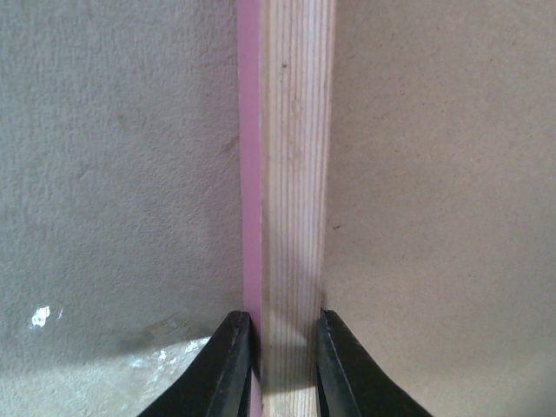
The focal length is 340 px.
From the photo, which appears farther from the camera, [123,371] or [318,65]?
[123,371]

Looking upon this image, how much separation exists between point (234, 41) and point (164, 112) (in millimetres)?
23

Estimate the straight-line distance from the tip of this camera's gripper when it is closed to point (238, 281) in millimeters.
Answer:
19

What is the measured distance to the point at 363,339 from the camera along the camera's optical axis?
11.2 centimetres

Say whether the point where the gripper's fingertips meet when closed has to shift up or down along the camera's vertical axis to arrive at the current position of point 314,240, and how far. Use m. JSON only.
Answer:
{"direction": "up", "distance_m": 0.027}

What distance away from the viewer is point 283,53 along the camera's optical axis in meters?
0.067

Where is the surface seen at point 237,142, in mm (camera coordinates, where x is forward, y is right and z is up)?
(85, -10, 17)

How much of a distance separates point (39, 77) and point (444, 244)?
11.9 cm

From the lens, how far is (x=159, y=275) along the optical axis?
3.47 inches

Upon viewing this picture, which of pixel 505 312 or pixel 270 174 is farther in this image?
pixel 505 312

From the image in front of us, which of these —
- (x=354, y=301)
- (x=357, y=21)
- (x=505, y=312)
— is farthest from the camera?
(x=505, y=312)

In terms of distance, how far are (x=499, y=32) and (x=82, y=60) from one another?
0.366 ft

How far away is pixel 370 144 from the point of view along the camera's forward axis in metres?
0.094

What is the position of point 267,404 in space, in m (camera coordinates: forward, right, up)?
(0.086, -0.003, -0.050)

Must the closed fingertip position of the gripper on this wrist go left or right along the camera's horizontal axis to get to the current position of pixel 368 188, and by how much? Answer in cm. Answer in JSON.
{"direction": "right", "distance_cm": 2.4}

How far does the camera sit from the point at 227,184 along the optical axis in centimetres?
8.7

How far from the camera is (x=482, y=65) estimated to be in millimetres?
100

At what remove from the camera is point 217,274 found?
0.093 metres

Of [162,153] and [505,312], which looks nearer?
[162,153]

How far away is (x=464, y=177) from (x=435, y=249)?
25 millimetres

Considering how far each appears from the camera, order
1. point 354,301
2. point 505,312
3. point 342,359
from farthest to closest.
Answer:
1. point 505,312
2. point 354,301
3. point 342,359

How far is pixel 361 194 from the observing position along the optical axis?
96 millimetres

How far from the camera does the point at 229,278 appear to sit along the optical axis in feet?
0.311

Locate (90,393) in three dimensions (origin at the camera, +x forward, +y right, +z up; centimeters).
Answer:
(9.2, -5.1, -5.0)

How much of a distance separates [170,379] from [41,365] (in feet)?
0.109

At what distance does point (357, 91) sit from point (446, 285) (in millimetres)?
75

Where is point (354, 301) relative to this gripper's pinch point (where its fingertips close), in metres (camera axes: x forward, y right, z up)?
(0.010, 0.022, 0.005)
